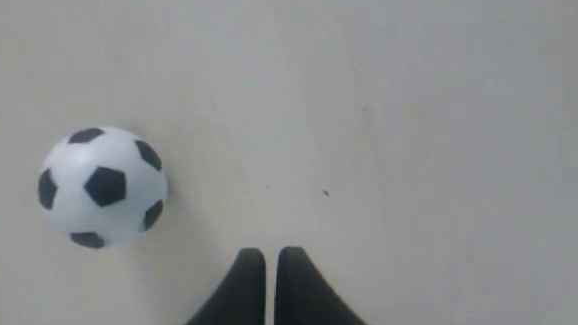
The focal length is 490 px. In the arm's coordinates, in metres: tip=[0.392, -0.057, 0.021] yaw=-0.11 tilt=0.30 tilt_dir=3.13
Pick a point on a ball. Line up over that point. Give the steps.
Ball: at (101, 179)
Where the gripper would land: (313, 234)
Offset right in the picture ≈ -0.051 m
Offset up in the picture ≈ 0.025 m
Picture right, in the arm's axes = (cos(yaw), sin(yaw)) = (cos(-0.11), sin(-0.11)) = (0.994, -0.110)
Picture up, in the arm's axes = (-sin(yaw), cos(yaw)) = (0.110, 0.994)
Move = offset right × picture right + offset up × picture up = -0.051 × (0.994, -0.110) + 0.025 × (0.110, 0.994) = (-0.048, 0.030) m
Goal = tip + move = (0.392, -0.057) + (-0.048, 0.030) = (0.344, -0.027) m
Length of the move = √((-0.048)² + 0.030²) = 0.057 m
Lined up to begin with (within 0.02 m)? 0.057 ≥ 0.02, so no
